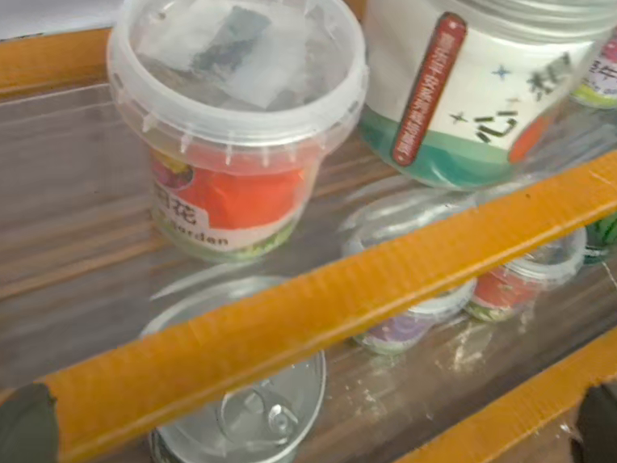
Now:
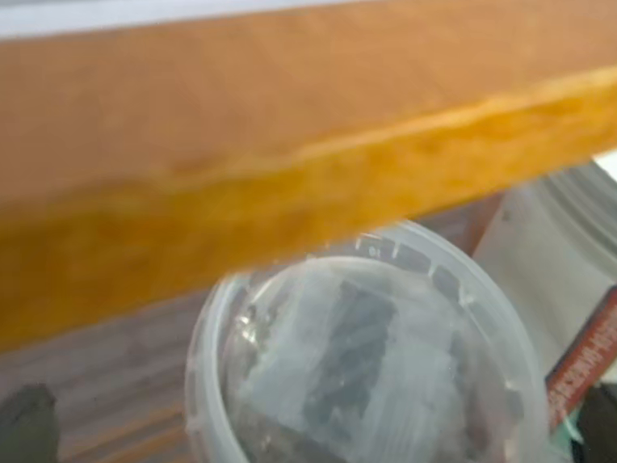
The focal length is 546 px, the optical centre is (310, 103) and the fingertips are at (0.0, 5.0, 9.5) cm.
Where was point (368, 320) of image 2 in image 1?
[248, 26]
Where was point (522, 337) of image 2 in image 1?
[359, 36]
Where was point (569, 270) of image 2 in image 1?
[413, 12]
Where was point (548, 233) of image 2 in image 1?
out of view
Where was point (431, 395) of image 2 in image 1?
[286, 64]
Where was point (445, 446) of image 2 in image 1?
[290, 87]
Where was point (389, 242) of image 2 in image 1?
out of view
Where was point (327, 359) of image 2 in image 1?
[213, 42]
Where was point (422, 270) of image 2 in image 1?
[299, 6]
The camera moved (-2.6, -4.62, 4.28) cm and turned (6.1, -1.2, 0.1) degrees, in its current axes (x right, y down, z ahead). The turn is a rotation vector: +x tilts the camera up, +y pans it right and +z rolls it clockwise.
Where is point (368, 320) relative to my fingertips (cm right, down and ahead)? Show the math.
In image 1: (248, 26)
Lens distortion: small, but non-square pixels can throw off triangulation
Estimated depth ≈ 11.1 cm
Right of the camera ≈ 1.2 cm
Down from the camera ≈ 4.1 cm
From the fingertips = (right, down, depth) − fingertips = (1.2, 4.1, 11.1) − (0.0, 5.0, 9.5) = (1.2, -0.9, 1.6) cm
Between the fingers? no
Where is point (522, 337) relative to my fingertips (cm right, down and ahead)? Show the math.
In image 1: (359, 36)
Lens distortion: small, but non-square pixels can throw off triangulation
Estimated depth ≈ 11.0 cm
Right of the camera ≈ 4.3 cm
Down from the camera ≈ 4.4 cm
From the fingertips = (right, down, depth) − fingertips = (4.3, 4.4, 11.0) − (0.0, 5.0, 9.5) = (4.3, -0.6, 1.5) cm
Between the fingers? no
